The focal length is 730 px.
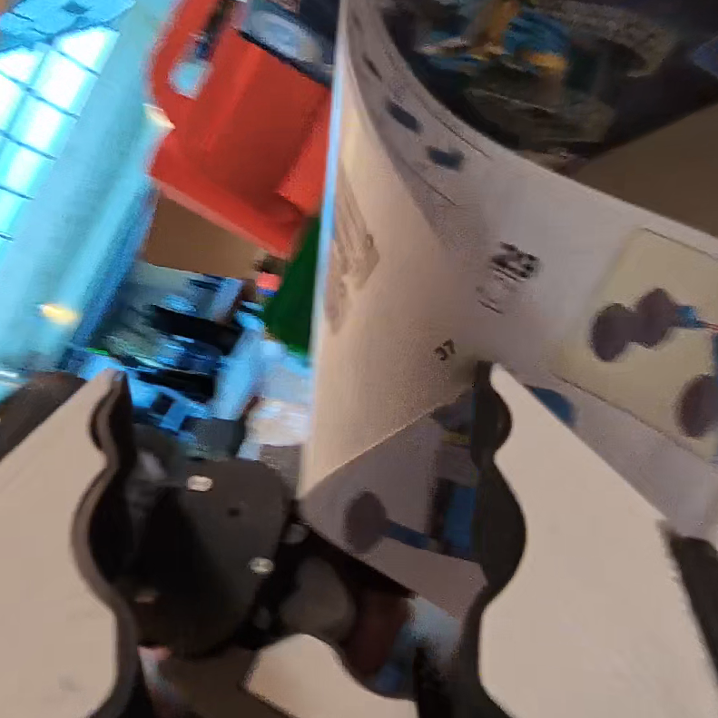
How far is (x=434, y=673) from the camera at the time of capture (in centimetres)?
28.5

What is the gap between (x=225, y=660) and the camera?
222 mm

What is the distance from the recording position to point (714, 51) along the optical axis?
333 millimetres

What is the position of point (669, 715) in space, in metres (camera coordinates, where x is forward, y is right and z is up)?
(0.068, 0.029, -0.034)

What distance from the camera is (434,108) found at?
178 mm

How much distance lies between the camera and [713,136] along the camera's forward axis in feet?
1.146

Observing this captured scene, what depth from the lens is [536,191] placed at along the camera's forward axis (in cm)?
17.5

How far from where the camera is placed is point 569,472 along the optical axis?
10.3 cm

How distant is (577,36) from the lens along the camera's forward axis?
361 mm

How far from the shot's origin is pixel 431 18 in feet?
1.302
